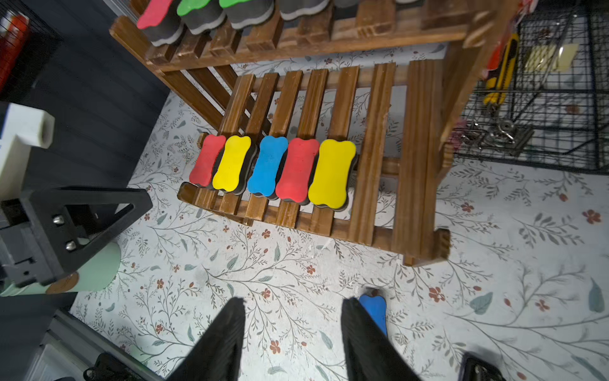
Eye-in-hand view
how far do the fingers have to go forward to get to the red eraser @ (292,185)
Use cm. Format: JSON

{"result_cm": 15.0}

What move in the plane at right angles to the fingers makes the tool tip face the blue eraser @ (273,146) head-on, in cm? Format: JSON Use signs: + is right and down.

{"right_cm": -2.8, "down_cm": -1.2}

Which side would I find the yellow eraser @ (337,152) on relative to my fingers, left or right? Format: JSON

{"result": "right"}

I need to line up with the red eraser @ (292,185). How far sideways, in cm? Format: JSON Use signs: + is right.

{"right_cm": -0.4}

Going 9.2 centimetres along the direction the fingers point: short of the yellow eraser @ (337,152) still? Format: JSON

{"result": true}

